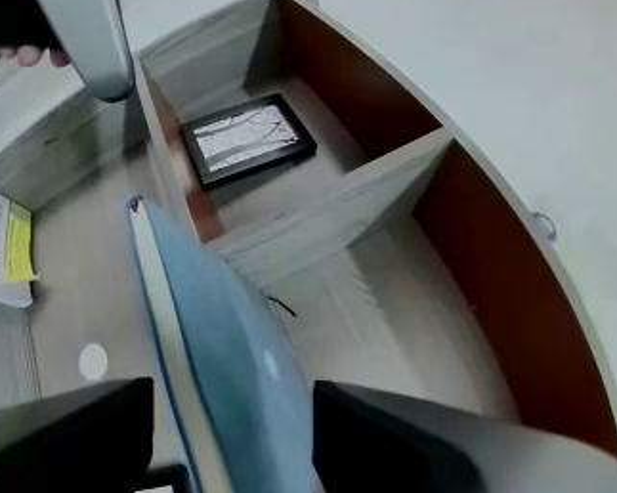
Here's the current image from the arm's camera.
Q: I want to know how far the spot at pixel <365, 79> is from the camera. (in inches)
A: 10.7 in.
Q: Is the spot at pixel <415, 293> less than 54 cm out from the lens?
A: Yes.
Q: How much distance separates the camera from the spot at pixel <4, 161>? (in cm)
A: 26.9 cm.
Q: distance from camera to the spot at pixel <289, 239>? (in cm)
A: 22.8 cm.
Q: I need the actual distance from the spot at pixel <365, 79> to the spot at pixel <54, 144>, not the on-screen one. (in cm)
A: 43.1 cm.
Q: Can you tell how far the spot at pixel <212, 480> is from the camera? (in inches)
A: 2.7 in.
